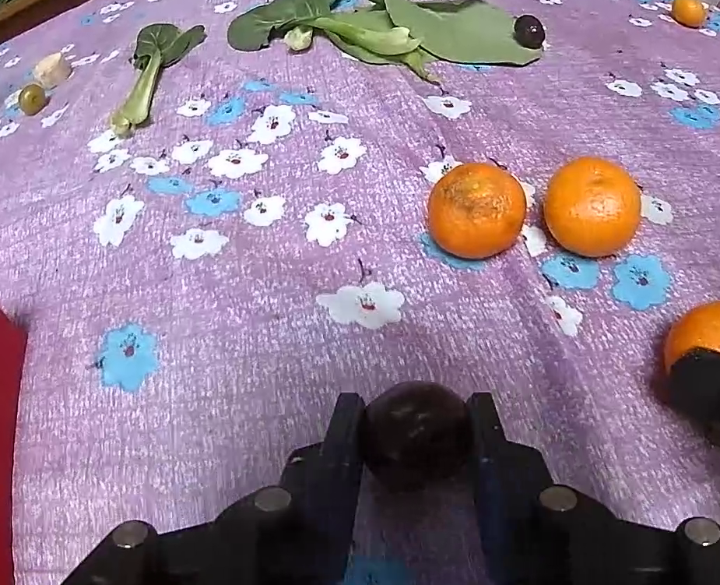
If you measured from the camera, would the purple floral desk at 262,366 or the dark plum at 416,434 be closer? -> dark plum
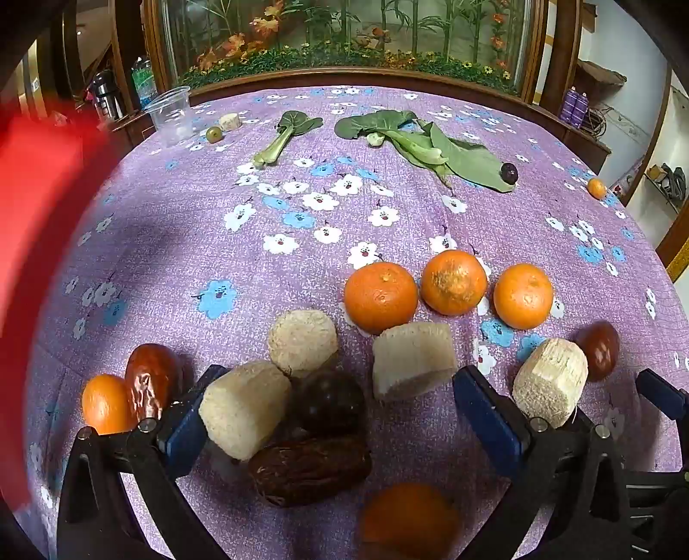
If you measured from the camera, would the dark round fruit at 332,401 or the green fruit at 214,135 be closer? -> dark round fruit
